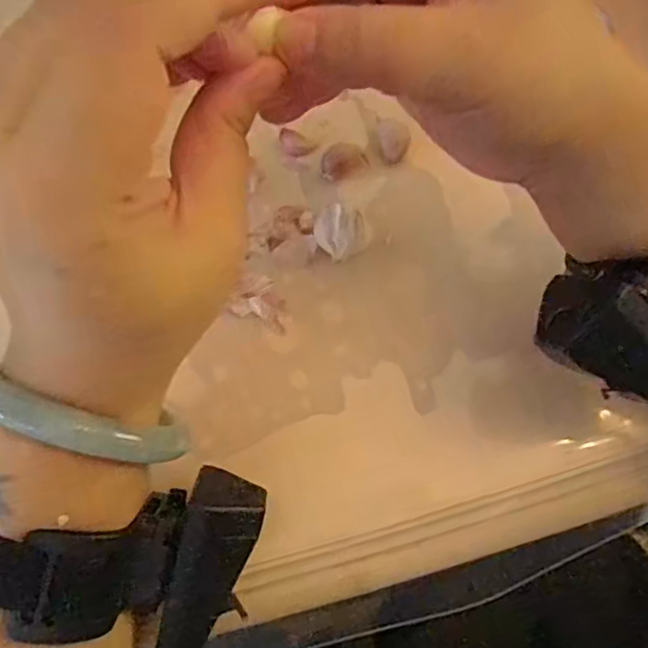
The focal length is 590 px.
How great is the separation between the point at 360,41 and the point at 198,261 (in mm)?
79

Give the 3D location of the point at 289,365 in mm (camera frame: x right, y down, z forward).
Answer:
(-17, 20, 286)

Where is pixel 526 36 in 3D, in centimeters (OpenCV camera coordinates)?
(5.9, -8.4, 17.4)

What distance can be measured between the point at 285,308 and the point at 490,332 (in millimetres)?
100

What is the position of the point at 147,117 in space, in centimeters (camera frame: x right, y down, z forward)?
(-4.2, -4.9, 14.0)

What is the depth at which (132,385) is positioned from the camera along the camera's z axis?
0.19 m

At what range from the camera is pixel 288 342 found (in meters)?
0.29

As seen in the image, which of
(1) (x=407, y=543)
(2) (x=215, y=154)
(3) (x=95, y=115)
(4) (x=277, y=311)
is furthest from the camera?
(4) (x=277, y=311)

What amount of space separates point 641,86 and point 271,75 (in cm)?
11.6

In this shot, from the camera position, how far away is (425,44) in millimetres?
167

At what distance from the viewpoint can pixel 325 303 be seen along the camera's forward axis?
29.8 centimetres

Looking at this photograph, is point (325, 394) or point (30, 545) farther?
point (325, 394)

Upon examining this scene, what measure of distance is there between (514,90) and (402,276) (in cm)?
12.8

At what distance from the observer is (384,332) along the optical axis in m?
0.29

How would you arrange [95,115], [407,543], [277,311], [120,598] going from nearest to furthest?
[95,115], [120,598], [407,543], [277,311]

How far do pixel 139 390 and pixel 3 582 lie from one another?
0.07 meters

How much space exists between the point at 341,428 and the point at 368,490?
30 millimetres

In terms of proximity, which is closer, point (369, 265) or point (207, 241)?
point (207, 241)

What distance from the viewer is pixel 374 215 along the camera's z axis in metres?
0.31

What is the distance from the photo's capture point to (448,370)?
0.28 meters

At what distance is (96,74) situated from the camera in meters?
0.13

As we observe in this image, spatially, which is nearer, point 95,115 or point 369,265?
point 95,115

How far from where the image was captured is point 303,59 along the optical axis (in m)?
0.18
